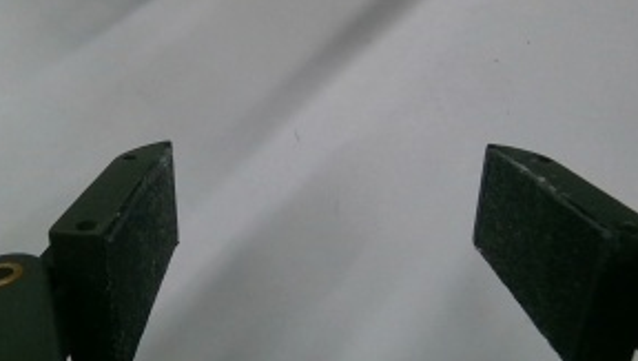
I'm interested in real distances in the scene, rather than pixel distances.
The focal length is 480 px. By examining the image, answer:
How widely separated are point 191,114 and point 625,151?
0.500ft

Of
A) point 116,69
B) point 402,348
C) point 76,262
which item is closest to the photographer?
point 76,262

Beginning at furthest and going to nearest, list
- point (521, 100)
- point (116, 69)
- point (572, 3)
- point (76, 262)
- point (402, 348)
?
point (572, 3) → point (521, 100) → point (116, 69) → point (402, 348) → point (76, 262)

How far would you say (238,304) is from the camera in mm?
132

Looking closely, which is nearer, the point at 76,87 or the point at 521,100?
the point at 76,87

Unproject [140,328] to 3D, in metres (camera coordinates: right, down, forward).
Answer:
(-0.030, 0.025, 0.078)

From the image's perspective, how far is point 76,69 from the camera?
0.508 ft

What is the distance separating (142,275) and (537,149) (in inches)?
5.61

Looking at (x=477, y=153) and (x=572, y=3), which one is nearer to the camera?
(x=477, y=153)

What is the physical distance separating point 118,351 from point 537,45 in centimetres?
18.6

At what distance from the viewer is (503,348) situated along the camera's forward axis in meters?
0.140

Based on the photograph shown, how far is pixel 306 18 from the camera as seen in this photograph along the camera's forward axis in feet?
0.593

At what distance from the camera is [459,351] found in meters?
0.138

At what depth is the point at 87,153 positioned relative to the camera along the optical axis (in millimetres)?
143

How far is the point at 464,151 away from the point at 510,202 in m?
0.075

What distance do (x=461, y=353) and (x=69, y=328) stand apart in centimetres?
10.6

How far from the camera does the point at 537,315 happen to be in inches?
3.45

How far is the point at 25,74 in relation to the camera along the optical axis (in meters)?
0.151

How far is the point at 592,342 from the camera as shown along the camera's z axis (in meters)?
0.076

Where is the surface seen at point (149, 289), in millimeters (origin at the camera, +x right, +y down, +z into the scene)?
(-30, 19, 83)

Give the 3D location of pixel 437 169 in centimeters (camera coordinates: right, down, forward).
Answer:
(3.9, -0.4, 16.2)

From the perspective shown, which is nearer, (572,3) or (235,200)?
(235,200)
